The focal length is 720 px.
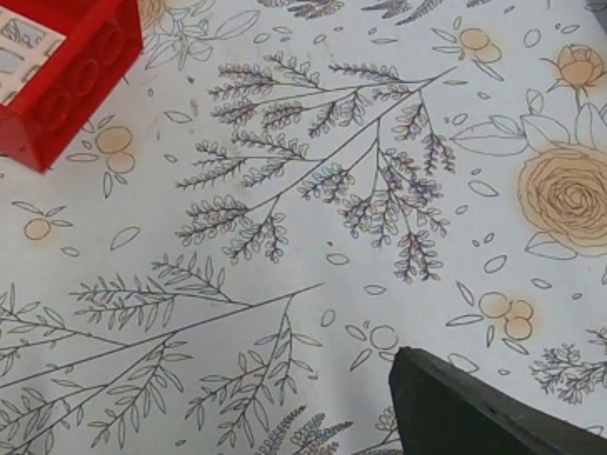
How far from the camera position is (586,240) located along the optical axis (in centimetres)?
24.9

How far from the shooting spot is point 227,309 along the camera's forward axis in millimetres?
223

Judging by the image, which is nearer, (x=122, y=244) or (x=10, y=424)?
(x=10, y=424)

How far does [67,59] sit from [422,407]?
6.06 inches

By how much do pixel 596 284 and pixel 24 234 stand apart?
18.3 centimetres

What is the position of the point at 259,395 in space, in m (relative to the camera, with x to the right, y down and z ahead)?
(-0.013, 0.050, 0.211)

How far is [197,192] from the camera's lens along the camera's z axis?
0.241 metres

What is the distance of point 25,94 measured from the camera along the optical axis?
8.42 inches

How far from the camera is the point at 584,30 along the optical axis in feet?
0.962

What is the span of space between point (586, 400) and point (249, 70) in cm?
15.6

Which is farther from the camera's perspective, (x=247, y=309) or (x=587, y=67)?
(x=587, y=67)

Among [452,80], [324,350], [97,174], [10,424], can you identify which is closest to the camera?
[10,424]

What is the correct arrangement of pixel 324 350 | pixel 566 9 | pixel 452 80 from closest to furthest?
pixel 324 350 < pixel 452 80 < pixel 566 9

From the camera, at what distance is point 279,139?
255mm

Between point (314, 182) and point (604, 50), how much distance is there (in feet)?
0.405

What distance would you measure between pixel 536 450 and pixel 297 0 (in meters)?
0.227

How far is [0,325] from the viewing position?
211mm

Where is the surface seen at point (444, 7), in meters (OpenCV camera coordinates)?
(0.052, -0.083, 0.293)

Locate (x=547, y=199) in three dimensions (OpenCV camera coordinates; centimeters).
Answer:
(7.9, -0.9, 25.5)

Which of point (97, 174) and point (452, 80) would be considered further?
point (452, 80)

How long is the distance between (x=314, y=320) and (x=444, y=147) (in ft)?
0.263

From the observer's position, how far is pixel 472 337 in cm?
22.8

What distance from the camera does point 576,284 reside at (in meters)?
0.241
